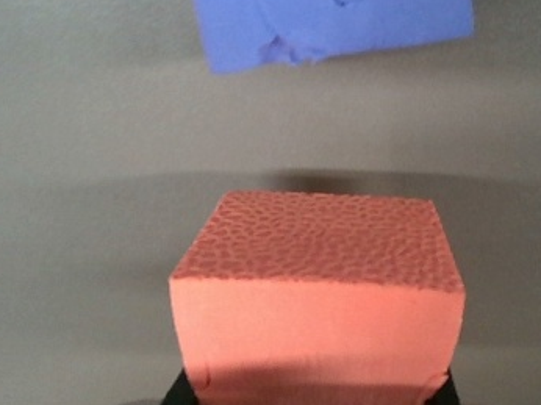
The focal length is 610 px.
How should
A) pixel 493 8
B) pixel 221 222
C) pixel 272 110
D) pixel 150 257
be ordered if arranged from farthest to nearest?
pixel 150 257 > pixel 272 110 > pixel 493 8 > pixel 221 222

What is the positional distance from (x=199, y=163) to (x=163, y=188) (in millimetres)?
16

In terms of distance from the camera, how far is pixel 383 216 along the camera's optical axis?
0.522 feet

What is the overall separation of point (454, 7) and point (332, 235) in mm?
60

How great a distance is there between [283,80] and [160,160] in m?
0.05

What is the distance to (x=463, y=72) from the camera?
18.8 centimetres

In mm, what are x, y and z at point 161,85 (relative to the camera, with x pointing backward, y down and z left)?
(-202, -38, 35)

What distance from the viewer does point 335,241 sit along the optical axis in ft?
0.47

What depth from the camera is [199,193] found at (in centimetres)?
21.4

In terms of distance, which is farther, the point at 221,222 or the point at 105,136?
the point at 105,136

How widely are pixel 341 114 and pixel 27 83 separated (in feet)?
0.34

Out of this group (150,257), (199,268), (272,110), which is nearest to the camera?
(199,268)

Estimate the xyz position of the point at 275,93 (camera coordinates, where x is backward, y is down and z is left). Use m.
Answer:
(-0.198, -0.036, -0.002)

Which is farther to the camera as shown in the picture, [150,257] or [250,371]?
[150,257]

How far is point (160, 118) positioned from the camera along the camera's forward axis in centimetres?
20.6

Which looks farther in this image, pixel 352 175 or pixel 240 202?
pixel 352 175

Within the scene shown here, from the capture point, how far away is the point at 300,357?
0.427 ft

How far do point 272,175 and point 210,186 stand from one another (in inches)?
0.86

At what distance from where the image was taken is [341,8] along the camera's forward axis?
13.2cm

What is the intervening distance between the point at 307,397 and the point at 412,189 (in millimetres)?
94

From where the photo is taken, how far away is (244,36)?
0.443 ft

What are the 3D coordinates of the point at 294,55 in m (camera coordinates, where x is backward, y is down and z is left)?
(-0.138, -0.034, -0.006)

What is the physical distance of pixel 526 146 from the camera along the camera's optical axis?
0.19 m
